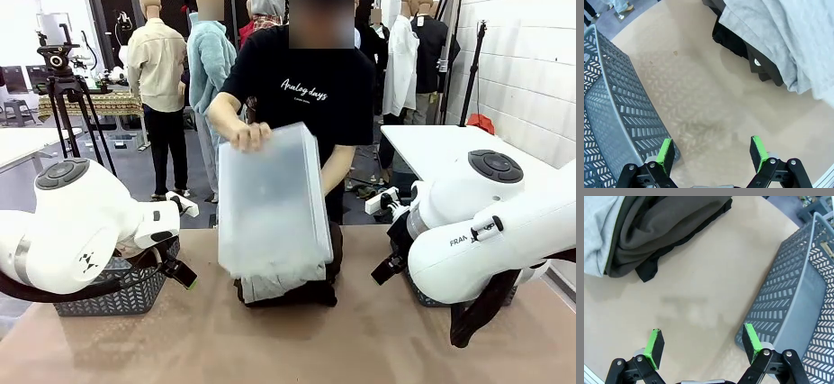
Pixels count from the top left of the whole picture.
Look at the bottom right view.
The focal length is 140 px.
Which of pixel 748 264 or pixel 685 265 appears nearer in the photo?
pixel 685 265

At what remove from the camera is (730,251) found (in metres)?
0.275

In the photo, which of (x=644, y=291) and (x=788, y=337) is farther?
(x=788, y=337)

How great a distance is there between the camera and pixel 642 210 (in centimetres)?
13.5

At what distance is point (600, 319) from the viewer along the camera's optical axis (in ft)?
0.692

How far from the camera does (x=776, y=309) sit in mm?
176

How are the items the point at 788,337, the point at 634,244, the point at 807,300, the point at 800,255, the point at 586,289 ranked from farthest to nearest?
the point at 807,300, the point at 788,337, the point at 586,289, the point at 800,255, the point at 634,244

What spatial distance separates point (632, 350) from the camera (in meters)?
0.218

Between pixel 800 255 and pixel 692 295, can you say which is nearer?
pixel 800 255

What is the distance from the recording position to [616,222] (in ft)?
0.368

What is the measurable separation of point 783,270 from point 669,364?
0.871ft

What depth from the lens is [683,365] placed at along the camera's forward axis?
233mm

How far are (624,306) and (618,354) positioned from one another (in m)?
0.092

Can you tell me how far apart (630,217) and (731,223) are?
226 mm

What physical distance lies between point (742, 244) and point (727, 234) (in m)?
0.036

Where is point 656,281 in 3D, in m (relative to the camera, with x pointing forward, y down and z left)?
(0.241, -0.022, 0.094)

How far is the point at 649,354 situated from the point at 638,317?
0.155 metres

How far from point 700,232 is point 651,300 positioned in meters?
0.161

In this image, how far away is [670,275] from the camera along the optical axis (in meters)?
0.247

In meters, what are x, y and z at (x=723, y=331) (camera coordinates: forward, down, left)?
(0.255, 0.068, -0.027)

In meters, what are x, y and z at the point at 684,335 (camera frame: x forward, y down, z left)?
(0.241, 0.072, 0.042)

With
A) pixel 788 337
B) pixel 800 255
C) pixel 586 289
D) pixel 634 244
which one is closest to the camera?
pixel 634 244

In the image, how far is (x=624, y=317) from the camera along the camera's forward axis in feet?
0.729
